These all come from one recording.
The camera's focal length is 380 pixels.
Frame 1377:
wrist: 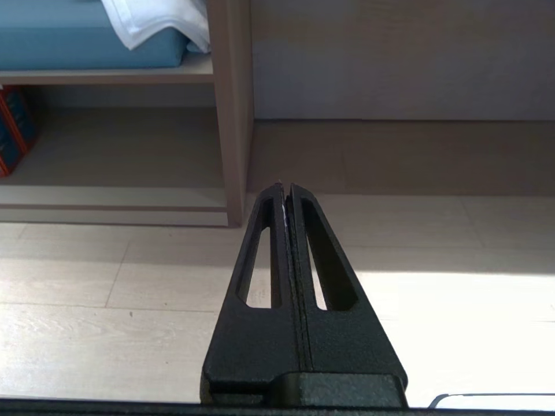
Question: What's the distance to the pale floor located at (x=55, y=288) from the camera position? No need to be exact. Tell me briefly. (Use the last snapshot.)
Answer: The pale floor located at (x=55, y=288) sits about 85 cm away.

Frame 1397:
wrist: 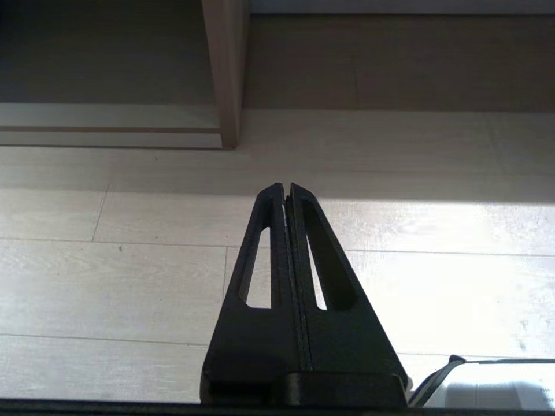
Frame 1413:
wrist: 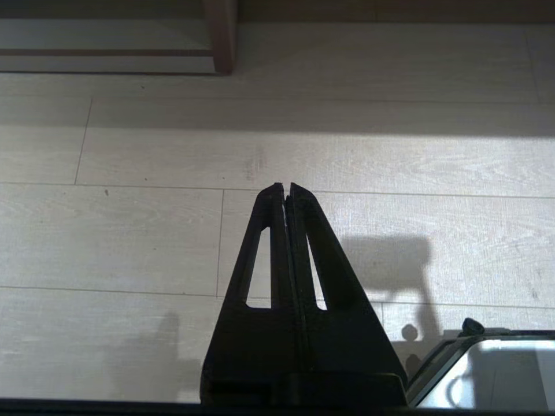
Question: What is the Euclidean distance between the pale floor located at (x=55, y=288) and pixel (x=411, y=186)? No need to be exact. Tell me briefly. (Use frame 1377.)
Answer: Close to 99 cm.

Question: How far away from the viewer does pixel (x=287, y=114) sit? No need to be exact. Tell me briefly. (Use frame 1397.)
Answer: I'd estimate 95 cm.

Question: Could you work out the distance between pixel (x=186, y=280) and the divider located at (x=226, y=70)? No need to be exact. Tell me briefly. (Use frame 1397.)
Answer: That's roughly 41 cm.

